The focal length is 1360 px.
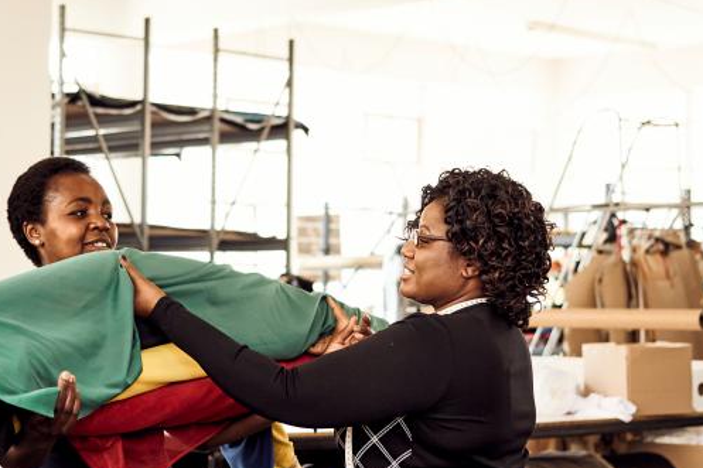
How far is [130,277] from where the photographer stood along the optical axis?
2070mm

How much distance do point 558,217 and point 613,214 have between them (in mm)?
7035

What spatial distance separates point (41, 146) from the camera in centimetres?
555

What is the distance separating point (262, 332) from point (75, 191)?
15.9 inches

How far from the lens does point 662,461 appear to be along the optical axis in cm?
537

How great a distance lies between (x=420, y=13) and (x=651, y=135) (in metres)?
3.46

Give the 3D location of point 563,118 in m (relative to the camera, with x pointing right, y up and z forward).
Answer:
(2.51, 1.37, 16.17)

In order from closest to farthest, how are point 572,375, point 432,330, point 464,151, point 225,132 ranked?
point 432,330
point 572,375
point 225,132
point 464,151

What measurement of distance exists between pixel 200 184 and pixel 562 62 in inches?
208

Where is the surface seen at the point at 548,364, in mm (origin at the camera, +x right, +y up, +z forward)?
(794, -526, 5522)

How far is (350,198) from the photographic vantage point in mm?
14319

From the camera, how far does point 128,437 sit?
2.12 meters

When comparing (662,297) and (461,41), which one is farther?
(461,41)

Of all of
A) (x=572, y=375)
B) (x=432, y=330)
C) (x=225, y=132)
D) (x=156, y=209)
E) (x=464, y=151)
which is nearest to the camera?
(x=432, y=330)

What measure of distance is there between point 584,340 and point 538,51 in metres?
8.47

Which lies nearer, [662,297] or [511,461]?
[511,461]

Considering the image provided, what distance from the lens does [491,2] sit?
42.2ft

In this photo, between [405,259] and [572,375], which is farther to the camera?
[572,375]

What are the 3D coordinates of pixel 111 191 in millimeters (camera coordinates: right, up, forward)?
(-2155, 380, 12110)

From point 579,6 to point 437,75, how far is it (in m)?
2.36

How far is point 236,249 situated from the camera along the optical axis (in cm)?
763

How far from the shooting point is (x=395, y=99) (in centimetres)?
1485

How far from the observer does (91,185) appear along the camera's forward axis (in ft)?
7.63
